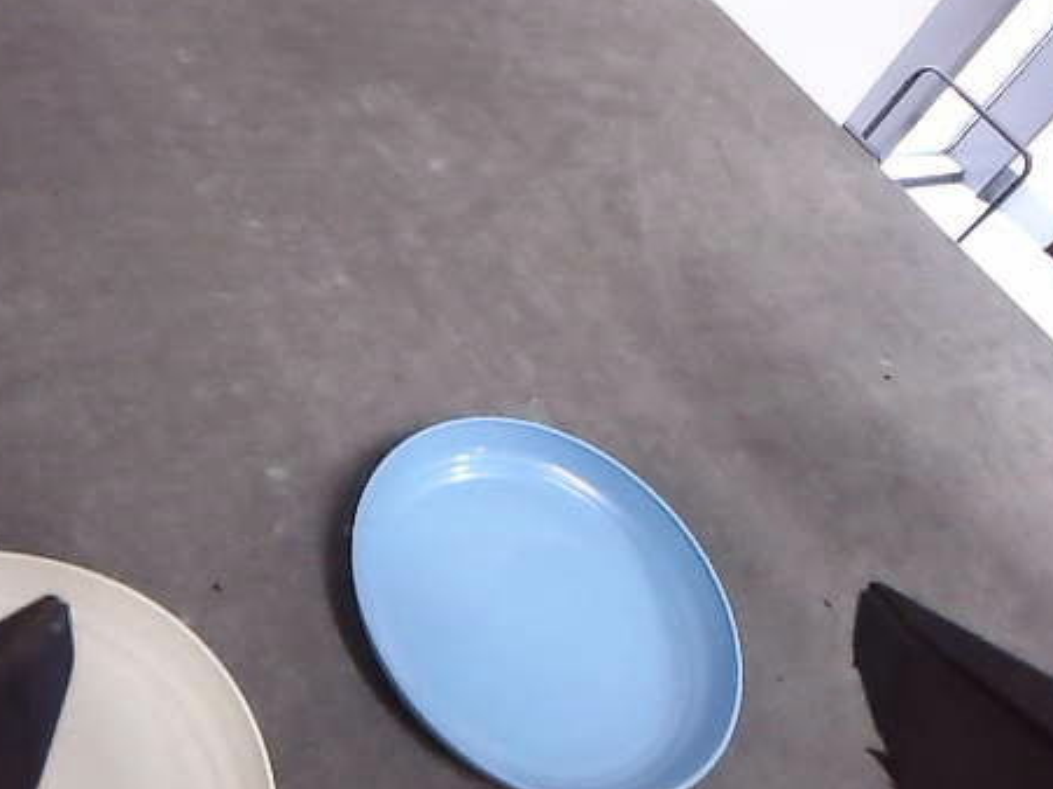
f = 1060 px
(1) With the gripper at the image centre, which of its sides is less likely to bump the white plate at (150, 762), right or left?
a: left
b: right
Solution: b
(2) Would the white plate at (150, 762) appear on the left or right if this photo were shown mirrored?
a: right
b: left
Solution: a
